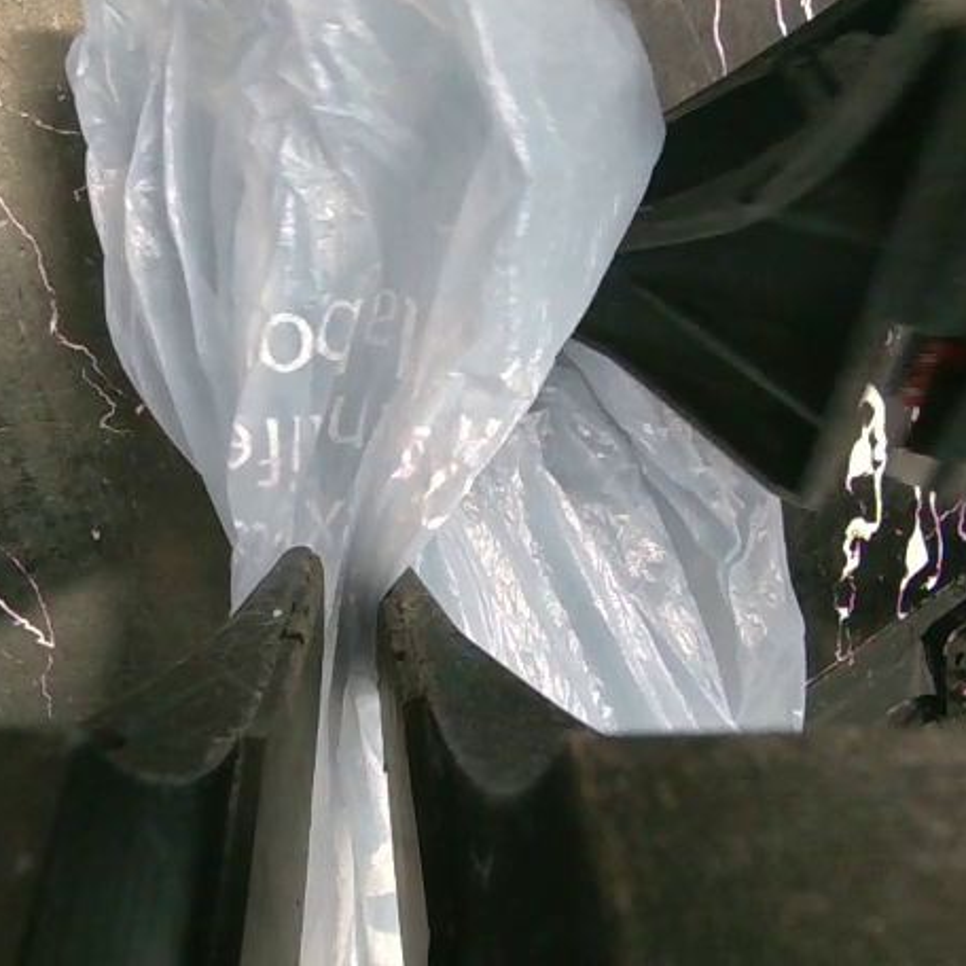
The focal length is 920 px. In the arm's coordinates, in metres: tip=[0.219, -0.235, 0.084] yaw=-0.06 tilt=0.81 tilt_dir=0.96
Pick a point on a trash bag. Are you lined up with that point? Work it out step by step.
Trash bag: pixel (373, 128)
Going straight down, the gripper lands at: (197, 483)
Gap right in the image ≈ 0.009 m
Gap up in the image ≈ 0.071 m
Image right, in the arm's axes = (cos(yaw), sin(yaw)) = (cos(-0.06), sin(-0.06)) = (0.998, -0.060)
Image up, in the arm's axes = (-sin(yaw), cos(yaw)) = (0.060, 0.998)
Move = gap right × image right + gap up × image up = 0.009 × (0.998, -0.060) + 0.071 × (0.060, 0.998) = (0.013, 0.070) m
Goal = tip + move = (0.219, -0.235) + (0.013, 0.070) = (0.232, -0.165) m
Distance to move = √(0.013² + 0.070²) = 0.071 m
Lined up (within 0.02 m)? 0.071 ≥ 0.02, so no
